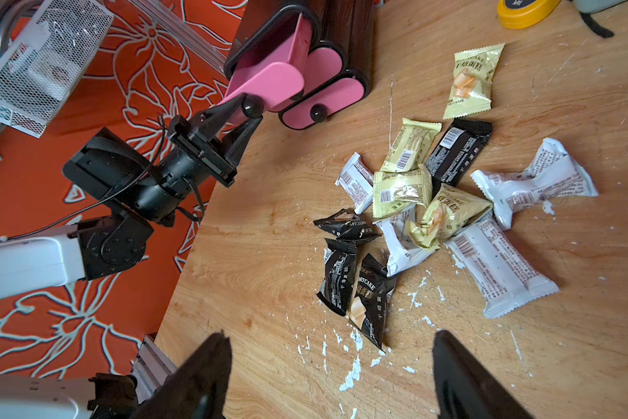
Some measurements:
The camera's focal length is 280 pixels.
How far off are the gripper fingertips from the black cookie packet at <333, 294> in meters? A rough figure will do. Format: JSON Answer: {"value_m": 0.24}
